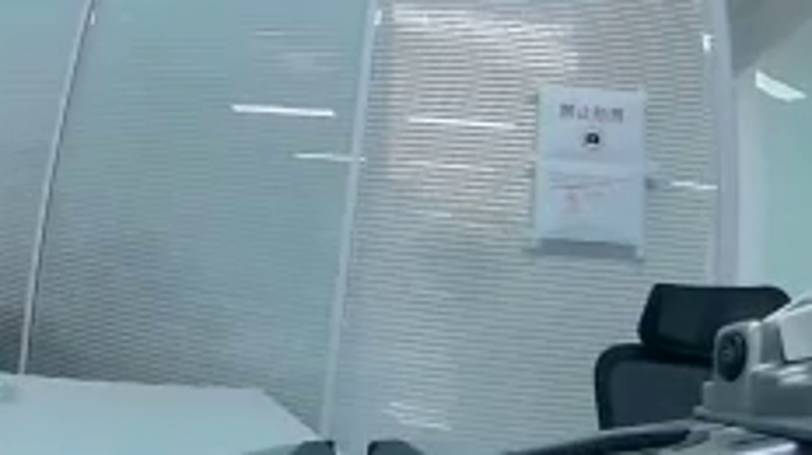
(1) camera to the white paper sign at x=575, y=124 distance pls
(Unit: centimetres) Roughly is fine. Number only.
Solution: 144
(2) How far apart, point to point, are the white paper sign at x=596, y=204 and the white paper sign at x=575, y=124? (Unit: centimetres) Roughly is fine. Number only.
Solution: 24
